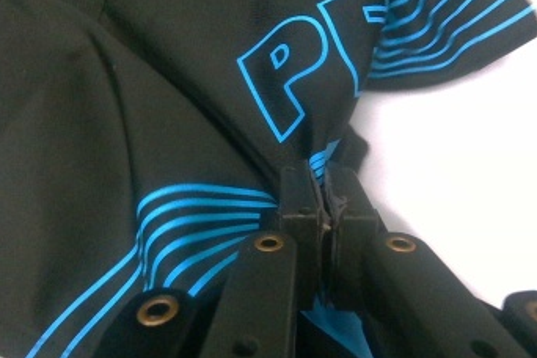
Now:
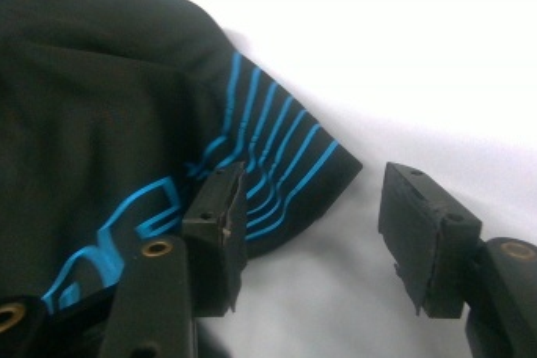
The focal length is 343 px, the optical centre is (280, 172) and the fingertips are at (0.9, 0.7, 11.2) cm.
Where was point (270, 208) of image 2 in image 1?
[436, 50]
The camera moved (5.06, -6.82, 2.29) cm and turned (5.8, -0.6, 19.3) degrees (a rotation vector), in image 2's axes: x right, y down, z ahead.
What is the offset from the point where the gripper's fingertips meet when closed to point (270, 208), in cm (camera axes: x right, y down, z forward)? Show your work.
In image 1: (436, 50)
Lens distortion: small
Corrected for the turn = (436, 50) rotated by (-5.8, 0.6, -19.3) degrees = (393, 44)
Parallax in y = 44 - 208 = -164 px
Pixels from centre = 44 - 172 = -128 px
Depth = (focal length * move down - pixels from centre * move ahead) / parallax = (343 * (-6.82) - (-128) * 2.29) / (-164) = (-2339.26 - (-293.12)) / (-164) = -2046.14 / (-164) = 12.5 cm
Right of the camera = (x - centre x) * depth / focal length = (270 - 280) * 12.5 / 343 = -0.4 cm
Down from the camera = (y - centre y) * depth / focal length = (208 - 172) * 12.5 / 343 = 1.3 cm
From the fingertips = (right, down, depth) - fingertips = (-0.4, 1.3, 12.5) - (0.9, 0.7, 11.2) = (-1.3, 0.6, 1.3) cm
Would closing now pinch that exact spot? maybe
